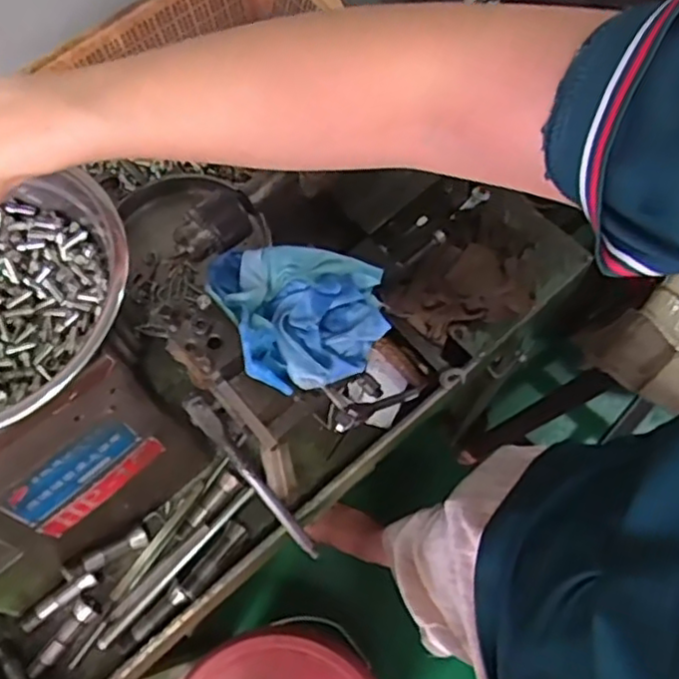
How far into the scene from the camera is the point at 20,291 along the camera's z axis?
1.255 feet

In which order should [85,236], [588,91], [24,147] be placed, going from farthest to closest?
[85,236] > [24,147] > [588,91]

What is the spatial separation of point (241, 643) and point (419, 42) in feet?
2.69

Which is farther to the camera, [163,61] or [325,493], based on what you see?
[325,493]

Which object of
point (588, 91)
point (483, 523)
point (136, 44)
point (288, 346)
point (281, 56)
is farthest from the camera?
point (136, 44)

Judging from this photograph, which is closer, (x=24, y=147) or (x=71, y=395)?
(x=24, y=147)

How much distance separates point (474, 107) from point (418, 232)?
0.28 meters

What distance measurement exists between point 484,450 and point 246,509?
2.356 ft

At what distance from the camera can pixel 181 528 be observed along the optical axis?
24.39 inches

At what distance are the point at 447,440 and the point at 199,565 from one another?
2.671 ft

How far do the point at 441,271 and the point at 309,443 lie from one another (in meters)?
0.21

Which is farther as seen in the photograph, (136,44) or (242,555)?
(136,44)

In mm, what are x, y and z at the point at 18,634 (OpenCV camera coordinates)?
(-295, 271, 598)

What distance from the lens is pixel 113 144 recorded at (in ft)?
0.96

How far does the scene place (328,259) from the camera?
0.49m

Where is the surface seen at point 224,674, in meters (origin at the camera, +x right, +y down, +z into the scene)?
(-0.150, 0.435, 0.865)

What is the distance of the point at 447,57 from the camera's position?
256mm

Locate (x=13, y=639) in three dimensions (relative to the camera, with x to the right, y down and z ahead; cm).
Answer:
(-29.9, 27.5, 59.6)

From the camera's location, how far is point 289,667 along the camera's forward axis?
86.3 cm

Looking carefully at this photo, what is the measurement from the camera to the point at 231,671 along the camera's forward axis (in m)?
0.87

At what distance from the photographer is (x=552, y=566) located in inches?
16.51

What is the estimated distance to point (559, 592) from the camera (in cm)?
39.4

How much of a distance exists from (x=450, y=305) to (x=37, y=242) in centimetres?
38.8
